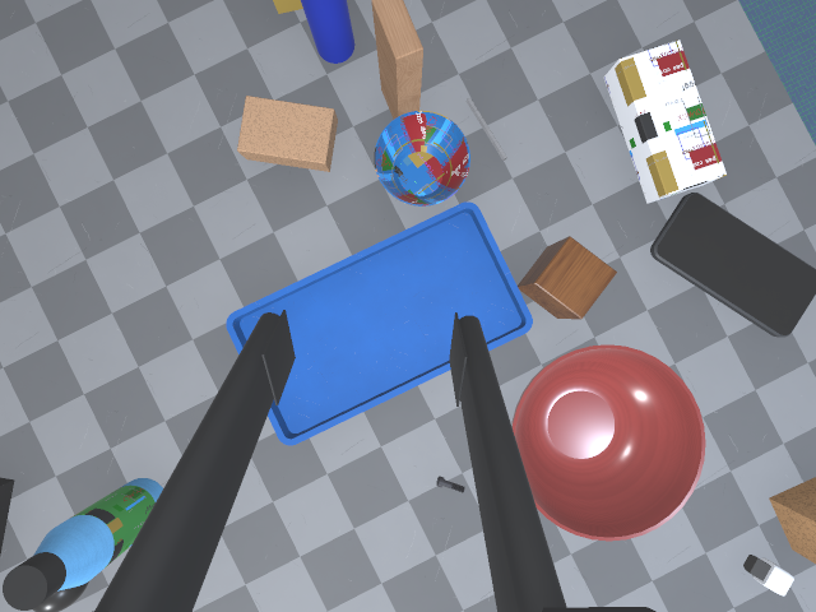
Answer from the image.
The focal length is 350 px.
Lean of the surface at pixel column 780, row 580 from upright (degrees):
89
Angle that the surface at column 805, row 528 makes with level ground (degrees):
90
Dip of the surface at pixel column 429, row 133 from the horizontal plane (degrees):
58
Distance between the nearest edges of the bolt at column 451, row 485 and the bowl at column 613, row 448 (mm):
59
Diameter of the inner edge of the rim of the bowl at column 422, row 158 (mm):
82
